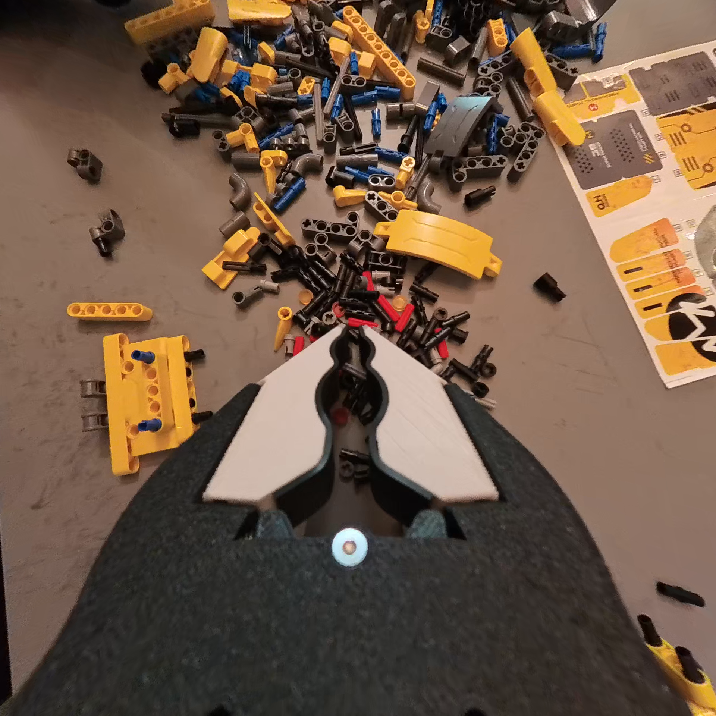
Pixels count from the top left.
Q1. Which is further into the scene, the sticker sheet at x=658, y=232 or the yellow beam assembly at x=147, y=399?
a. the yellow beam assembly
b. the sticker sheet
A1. b

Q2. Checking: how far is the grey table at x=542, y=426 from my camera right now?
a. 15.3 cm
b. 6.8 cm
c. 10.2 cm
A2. a

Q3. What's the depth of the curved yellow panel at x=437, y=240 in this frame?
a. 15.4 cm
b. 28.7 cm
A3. a

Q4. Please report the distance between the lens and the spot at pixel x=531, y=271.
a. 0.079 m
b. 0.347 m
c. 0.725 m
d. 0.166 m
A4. d

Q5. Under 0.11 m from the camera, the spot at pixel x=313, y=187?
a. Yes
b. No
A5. b

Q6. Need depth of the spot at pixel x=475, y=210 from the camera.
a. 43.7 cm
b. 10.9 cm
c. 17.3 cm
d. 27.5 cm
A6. c

